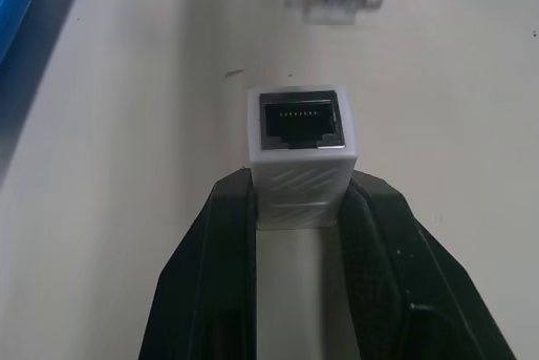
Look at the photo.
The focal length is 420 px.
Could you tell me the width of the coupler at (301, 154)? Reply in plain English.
From the image, the width of the coupler at (301, 154) is estimated at 0.8 inches.

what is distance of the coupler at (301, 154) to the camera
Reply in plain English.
The coupler at (301, 154) lies at roughly 3.1 inches from the camera.

